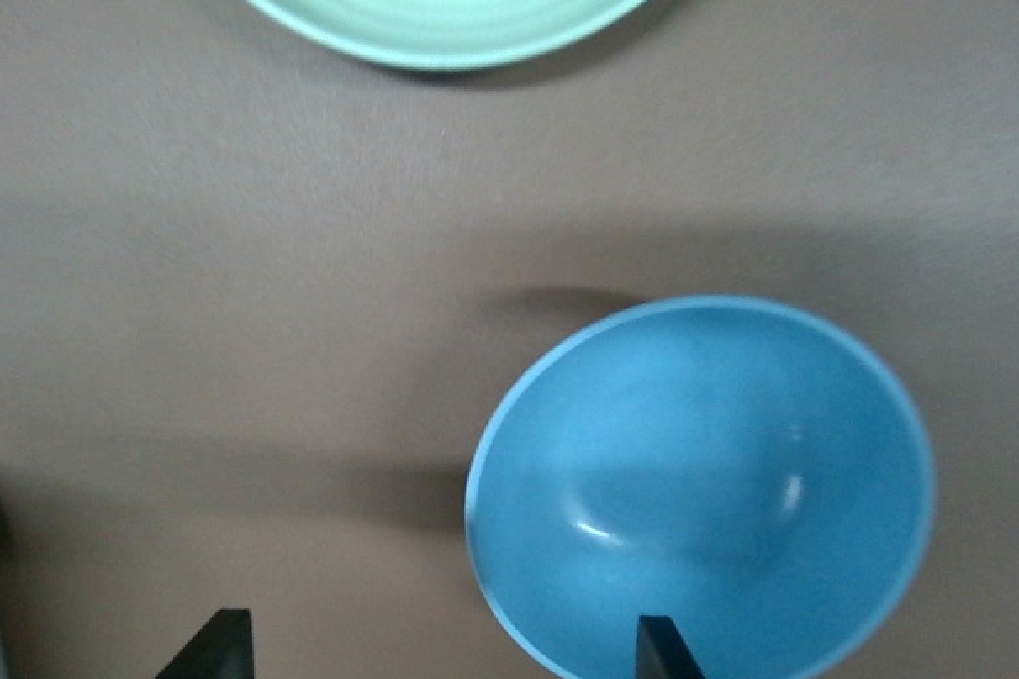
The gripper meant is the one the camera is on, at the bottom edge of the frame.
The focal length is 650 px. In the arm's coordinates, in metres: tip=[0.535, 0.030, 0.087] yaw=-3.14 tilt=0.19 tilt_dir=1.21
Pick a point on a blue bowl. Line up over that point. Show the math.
Blue bowl: at (710, 463)
Going straight down, the gripper lands at: (460, 572)
Offset right in the image: about 0.088 m
Offset up in the image: about 0.019 m
Image right, in the arm's axes = (cos(yaw), sin(yaw)) = (cos(-3.14), sin(-3.14)) = (-1.000, -0.002)
Image up, in the arm's axes = (-sin(yaw), cos(yaw)) = (0.002, -1.000)
Move = offset right * image right + offset up * image up = 0.088 * (-1.000, -0.002) + 0.019 * (0.002, -1.000) = (-0.088, -0.019) m
Goal = tip + move = (0.535, 0.030) + (-0.088, -0.019) = (0.447, 0.011) m
Length of the move = sqrt((-0.088)^2 + (-0.019)^2) = 0.090 m
Already lined up (within 0.02 m)? 0.090 >= 0.02, so no
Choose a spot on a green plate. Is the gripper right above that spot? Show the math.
Green plate: at (411, 31)
Going straight down, the gripper lands at: (460, 572)
Offset right in the image: about -0.015 m
Offset up in the image: about 0.162 m
Image right, in the arm's axes = (cos(yaw), sin(yaw)) = (cos(-3.14), sin(-3.14)) = (-1.000, -0.002)
Image up, in the arm's axes = (-sin(yaw), cos(yaw)) = (0.002, -1.000)
Move = offset right * image right + offset up * image up = -0.015 * (-1.000, -0.002) + 0.162 * (0.002, -1.000) = (0.015, -0.162) m
Goal = tip + move = (0.535, 0.030) + (0.015, -0.162) = (0.550, -0.132) m
Length of the move = sqrt(0.015^2 + (-0.162)^2) = 0.163 m
Lined up (within 0.02 m)? 0.163 >= 0.02, so no
